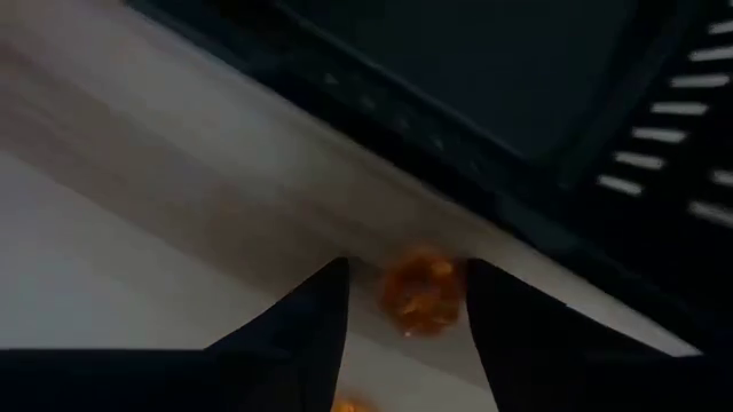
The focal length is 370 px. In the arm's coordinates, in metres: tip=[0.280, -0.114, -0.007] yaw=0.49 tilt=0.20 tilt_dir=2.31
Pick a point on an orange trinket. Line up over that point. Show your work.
Orange trinket: at (423, 293)
Where the gripper would land: (404, 271)
Error right in the picture ≈ 0.005 m
Error up in the picture ≈ -0.005 m
Picture right, in the arm's axes = (cos(yaw), sin(yaw)) = (cos(0.49), sin(0.49)) = (0.882, 0.471)
Picture up, in the arm's axes = (-sin(yaw), cos(yaw)) = (-0.471, 0.882)
Move = error right × picture right + error up × picture up = 0.005 × (0.882, 0.471) + (-0.005) × (-0.471, 0.882) = (0.007, -0.002) m
Target = tip + move = (0.280, -0.114) + (0.007, -0.002) = (0.287, -0.116) m
Distance to move = √(0.007² + (-0.002)²) = 0.007 m
Lined up before moving (within 0.02 m)? 0.007 < 0.02, so yes
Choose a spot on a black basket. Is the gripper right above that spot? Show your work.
Black basket: at (538, 79)
Where the gripper would land: (404, 271)
Error right in the picture ≈ 0.035 m
Error up in the picture ≈ 0.054 m
Picture right, in the arm's axes = (cos(yaw), sin(yaw)) = (cos(0.49), sin(0.49)) = (0.882, 0.471)
Picture up, in the arm's axes = (-sin(yaw), cos(yaw)) = (-0.471, 0.882)
Move = error right × picture right + error up × picture up = 0.035 × (0.882, 0.471) + 0.054 × (-0.471, 0.882) = (0.005, 0.064) m
Target = tip + move = (0.280, -0.114) + (0.005, 0.064) = (0.285, -0.050) m
Distance to move = √(0.005² + 0.064²) = 0.064 m
Lined up (within 0.02 m)? 0.064 ≥ 0.02, so no
